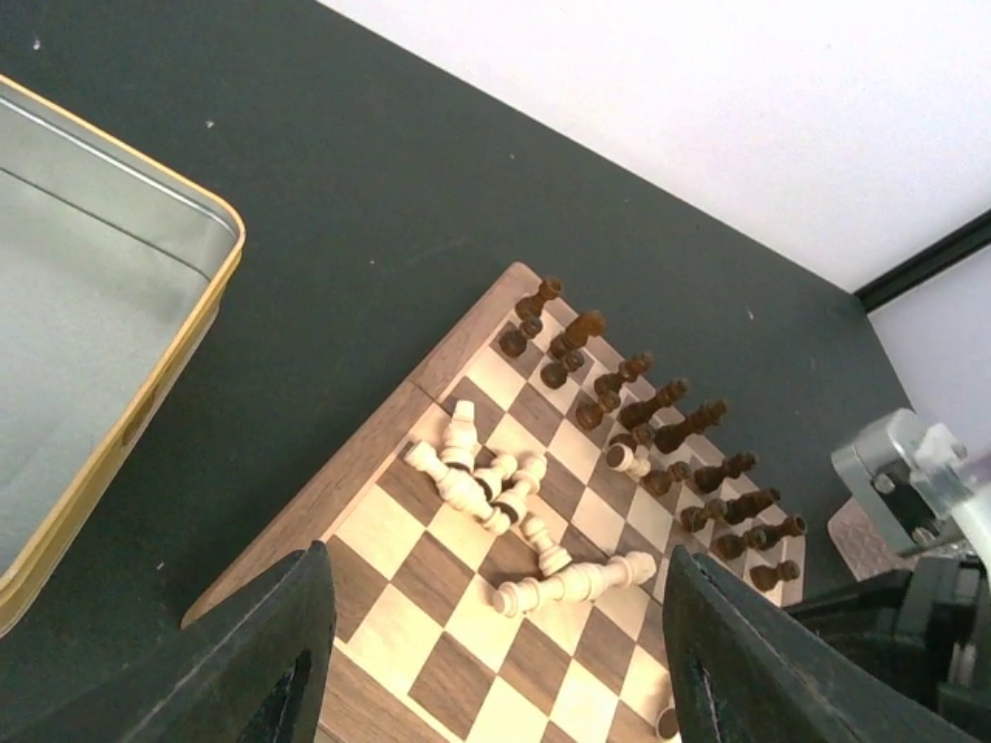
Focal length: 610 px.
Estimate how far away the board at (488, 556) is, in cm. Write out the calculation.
Real span: about 19.5 cm
Edges: (358, 435), (657, 714)
Span in the image = sqrt((657 - 358)^2 + (714 - 435)^2) = 409 px
Depth = focal length * real span / span in the image = 610 * 19.5 / 409 = 29.1 cm
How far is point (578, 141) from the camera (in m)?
0.643
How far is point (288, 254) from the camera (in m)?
0.336
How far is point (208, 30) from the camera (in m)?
0.390
